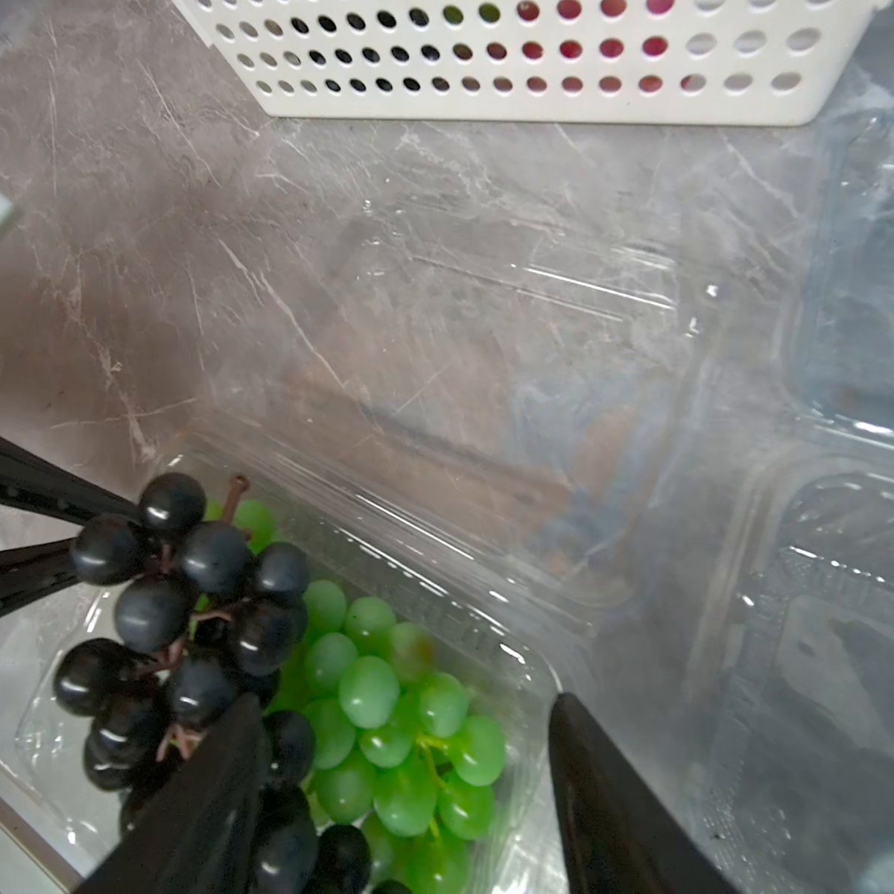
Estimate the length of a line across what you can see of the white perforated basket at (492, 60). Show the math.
Actual span ≈ 26.5 cm
Opposite edges: (229, 62), (845, 62)
Span in pixels = 845 − 229 = 616 px
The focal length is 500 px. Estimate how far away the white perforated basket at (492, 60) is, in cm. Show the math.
Distance = focal length × actual span ÷ span in pixels = 500 × 26.5 ÷ 616 = 21.5 cm
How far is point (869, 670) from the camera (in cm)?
15.3
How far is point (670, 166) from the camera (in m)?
0.212
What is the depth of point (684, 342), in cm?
19.4
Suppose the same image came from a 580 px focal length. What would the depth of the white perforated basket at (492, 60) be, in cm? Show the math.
Distance = focal length × actual span ÷ span in pixels = 580 × 26.5 ÷ 616 = 25.0 cm
